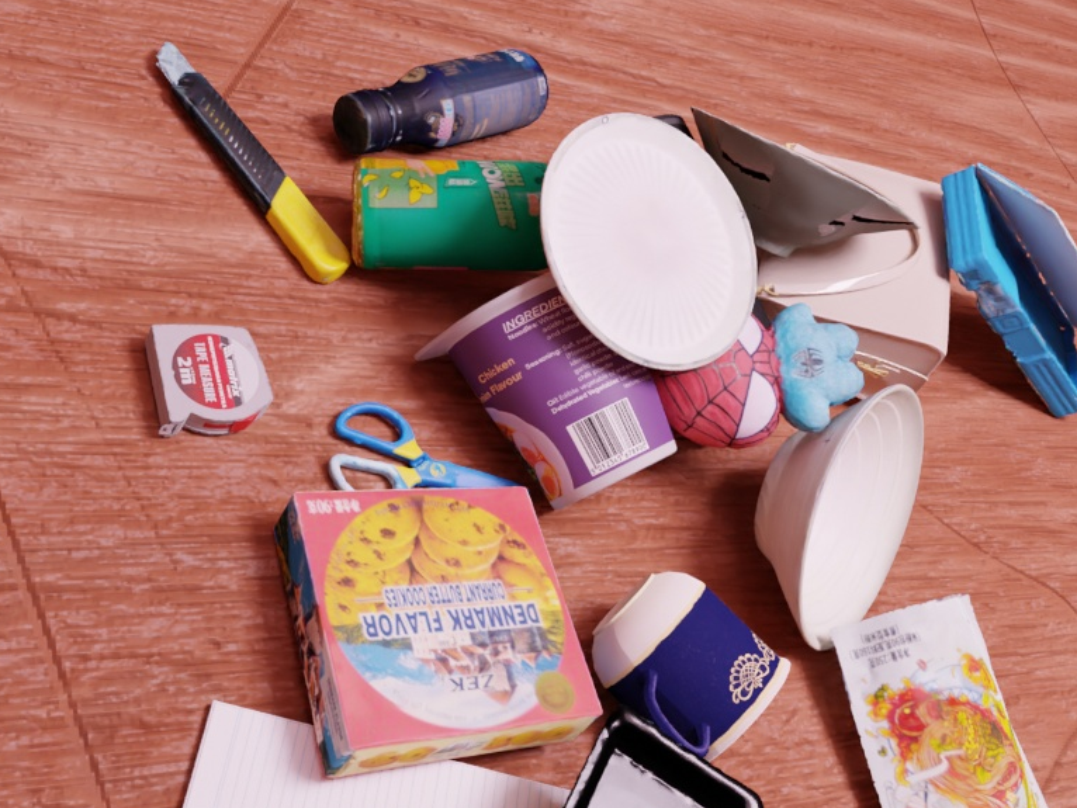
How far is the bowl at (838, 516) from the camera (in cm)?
82.9
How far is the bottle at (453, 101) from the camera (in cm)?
87.4
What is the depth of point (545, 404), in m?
0.713
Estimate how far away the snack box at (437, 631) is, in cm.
68.1
